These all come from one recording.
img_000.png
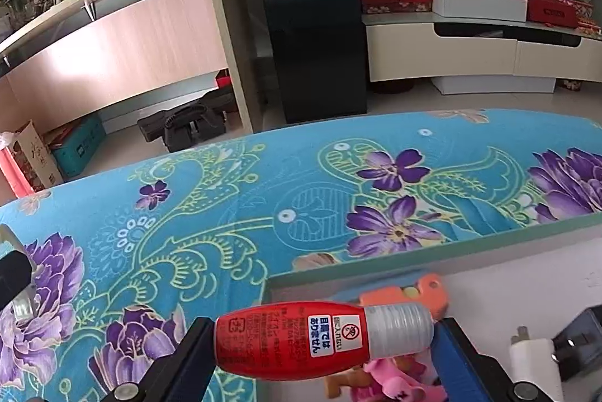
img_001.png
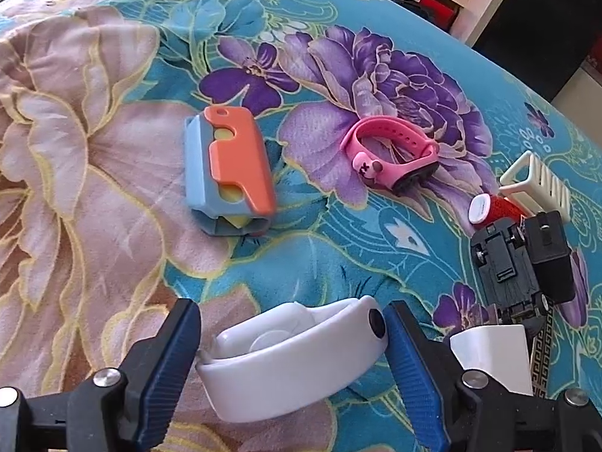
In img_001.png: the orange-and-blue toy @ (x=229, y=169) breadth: 4.2 cm
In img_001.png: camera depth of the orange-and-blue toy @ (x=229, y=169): 17.2 cm
